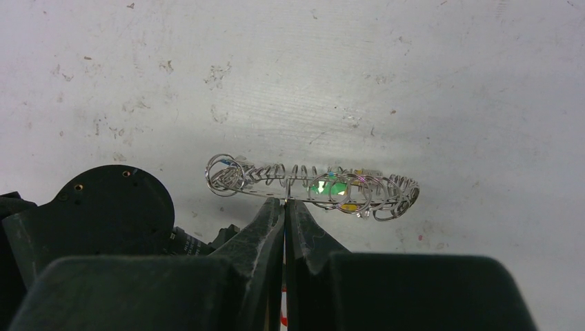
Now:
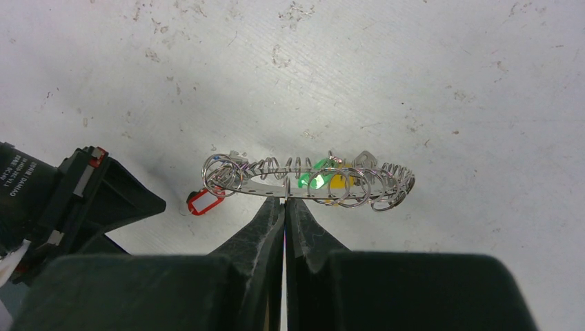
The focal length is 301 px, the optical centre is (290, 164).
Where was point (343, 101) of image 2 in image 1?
[285, 127]
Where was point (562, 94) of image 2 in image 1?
[468, 39]
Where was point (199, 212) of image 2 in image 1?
hidden
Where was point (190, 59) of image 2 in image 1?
[149, 147]
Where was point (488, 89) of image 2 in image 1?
[402, 64]
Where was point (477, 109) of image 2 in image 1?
[401, 84]
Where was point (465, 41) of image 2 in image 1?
[363, 33]
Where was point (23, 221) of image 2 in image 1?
moved
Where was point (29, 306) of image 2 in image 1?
on the gripper
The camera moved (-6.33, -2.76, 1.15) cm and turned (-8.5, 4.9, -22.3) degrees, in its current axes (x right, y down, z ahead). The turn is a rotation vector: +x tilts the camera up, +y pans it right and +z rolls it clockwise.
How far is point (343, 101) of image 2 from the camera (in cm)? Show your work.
Match in image 1: (285, 127)
Lens distortion: small
Without the rotation = (285, 127) rotated by (8.5, -4.9, 22.3) degrees = (283, 77)
Parallax in x = 283 - 343 = -60 px
Pixels from centre = 283 - 290 = -7 px
Depth = (focal length · move right - pixels from centre · move ahead) / parallax = (301 · (-6.33) - (-7) · 1.15) / (-60) = (-1905.33 - (-8.05)) / (-60) = -1897.28 / (-60) = 31.6 cm
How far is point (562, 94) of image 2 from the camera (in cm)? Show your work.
Match in image 1: (468, 39)
Lens distortion: small
Without the rotation = (468, 39) rotated by (8.5, -4.9, 22.3) degrees = (486, 67)
Parallax in x = 486 - 562 = -76 px
Pixels from centre = 486 - 290 = 196 px
Depth = (focal length · move right - pixels from centre · move ahead) / parallax = (301 · (-6.33) - 196 · 1.15) / (-76) = (-1905.33 - 225.4) / (-76) = -2130.73 / (-76) = 28.0 cm
